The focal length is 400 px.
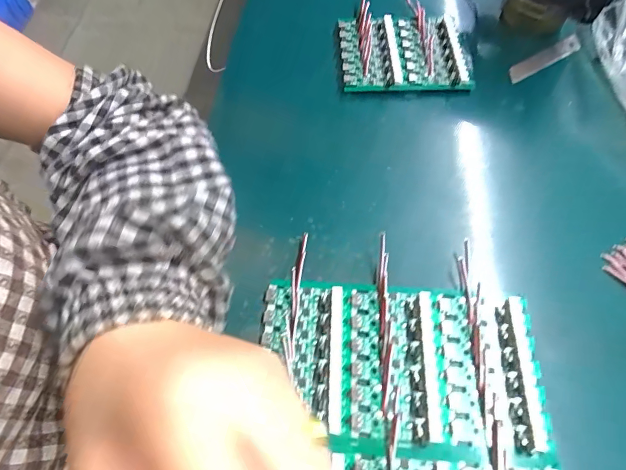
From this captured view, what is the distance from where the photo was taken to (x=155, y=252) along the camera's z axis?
7.40 inches

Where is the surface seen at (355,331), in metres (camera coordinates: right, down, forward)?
(0.030, 0.068, 0.290)

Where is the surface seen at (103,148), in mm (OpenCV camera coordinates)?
(-128, -53, 239)

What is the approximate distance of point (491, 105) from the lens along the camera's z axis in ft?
1.266

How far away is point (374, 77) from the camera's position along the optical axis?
39.0cm

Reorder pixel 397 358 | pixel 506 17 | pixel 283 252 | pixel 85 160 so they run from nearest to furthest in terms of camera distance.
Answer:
pixel 85 160 → pixel 397 358 → pixel 283 252 → pixel 506 17

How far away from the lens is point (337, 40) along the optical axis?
0.410m

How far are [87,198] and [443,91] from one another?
32.1cm

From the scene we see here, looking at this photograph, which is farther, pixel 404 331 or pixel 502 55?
pixel 502 55

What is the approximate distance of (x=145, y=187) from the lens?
23.2cm

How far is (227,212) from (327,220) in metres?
0.114

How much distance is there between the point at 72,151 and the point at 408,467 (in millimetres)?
285

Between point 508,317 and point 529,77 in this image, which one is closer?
point 508,317

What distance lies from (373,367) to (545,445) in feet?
0.361

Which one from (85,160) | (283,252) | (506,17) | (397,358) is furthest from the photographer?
(506,17)

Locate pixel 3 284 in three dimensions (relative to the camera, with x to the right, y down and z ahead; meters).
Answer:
(-0.147, 0.023, 0.185)

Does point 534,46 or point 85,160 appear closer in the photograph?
point 85,160

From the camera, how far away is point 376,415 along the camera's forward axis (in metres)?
0.267

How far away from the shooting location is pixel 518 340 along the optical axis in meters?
0.284

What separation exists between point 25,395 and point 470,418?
25.7 cm

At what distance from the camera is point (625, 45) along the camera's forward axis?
347mm

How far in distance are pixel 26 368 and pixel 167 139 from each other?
148 millimetres

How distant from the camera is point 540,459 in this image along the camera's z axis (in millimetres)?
255
